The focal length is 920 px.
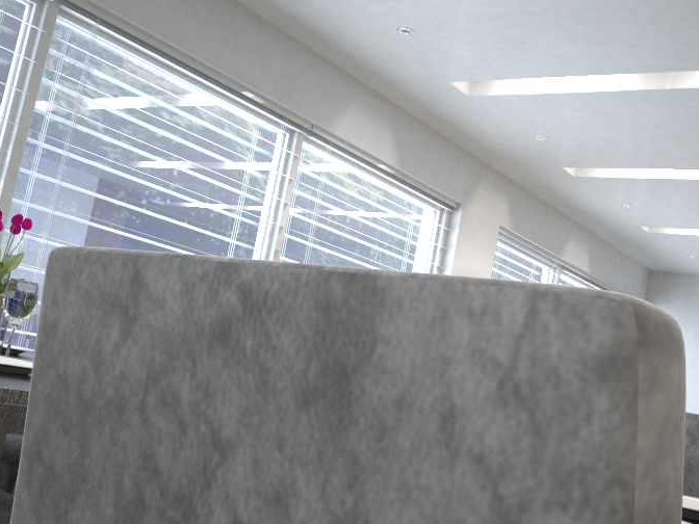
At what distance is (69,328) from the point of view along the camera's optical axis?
1.69 ft

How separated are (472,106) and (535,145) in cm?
77

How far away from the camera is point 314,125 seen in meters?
5.35

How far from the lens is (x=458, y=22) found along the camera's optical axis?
444cm

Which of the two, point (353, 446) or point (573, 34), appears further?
point (573, 34)

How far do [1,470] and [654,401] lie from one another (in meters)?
1.70

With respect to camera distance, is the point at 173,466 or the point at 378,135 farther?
the point at 378,135

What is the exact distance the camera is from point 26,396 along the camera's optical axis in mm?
1067

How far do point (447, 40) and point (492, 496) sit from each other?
179 inches

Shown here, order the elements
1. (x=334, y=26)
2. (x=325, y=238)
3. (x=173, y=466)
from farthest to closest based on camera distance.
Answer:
(x=325, y=238) → (x=334, y=26) → (x=173, y=466)

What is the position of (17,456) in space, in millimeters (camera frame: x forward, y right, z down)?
(1806, -648, 380)

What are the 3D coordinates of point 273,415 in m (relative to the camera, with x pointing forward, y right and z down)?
(0.41, -0.03, 0.07)

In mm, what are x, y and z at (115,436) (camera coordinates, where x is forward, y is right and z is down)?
(479, -121, 90)

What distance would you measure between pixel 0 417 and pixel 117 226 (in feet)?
11.2

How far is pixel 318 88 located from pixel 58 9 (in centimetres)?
169

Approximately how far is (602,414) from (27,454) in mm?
359

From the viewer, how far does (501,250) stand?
7.63 metres

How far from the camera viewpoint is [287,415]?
0.40m

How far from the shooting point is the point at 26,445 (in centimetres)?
54

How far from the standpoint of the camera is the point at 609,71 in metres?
4.70

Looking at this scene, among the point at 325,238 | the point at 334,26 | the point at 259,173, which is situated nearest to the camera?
the point at 334,26

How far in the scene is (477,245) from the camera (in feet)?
22.8

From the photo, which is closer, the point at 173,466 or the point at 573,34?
the point at 173,466
